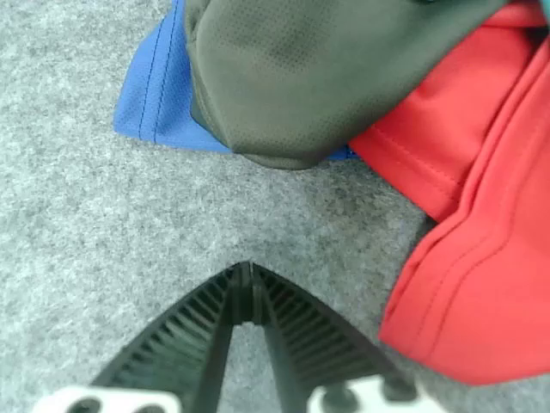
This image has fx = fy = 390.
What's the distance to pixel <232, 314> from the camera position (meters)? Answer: about 0.118 m
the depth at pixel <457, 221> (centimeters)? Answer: about 14.8 cm
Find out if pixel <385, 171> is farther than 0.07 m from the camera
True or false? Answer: true
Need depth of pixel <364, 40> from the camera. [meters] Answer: about 0.107 m
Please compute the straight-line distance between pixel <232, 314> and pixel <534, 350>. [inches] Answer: about 4.4 in
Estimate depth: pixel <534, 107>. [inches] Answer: about 5.7 in
